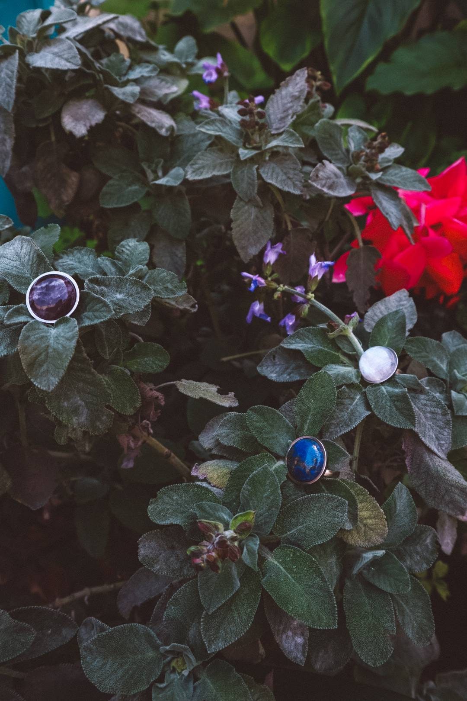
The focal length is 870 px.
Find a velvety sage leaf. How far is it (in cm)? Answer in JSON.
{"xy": [369, 620], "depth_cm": 35.6}
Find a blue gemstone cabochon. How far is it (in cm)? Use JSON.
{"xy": [306, 460], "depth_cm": 35.8}
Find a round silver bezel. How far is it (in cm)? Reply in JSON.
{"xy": [44, 276], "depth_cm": 35.5}
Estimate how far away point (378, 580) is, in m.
0.364
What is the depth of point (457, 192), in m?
0.524
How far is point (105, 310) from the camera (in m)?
0.348
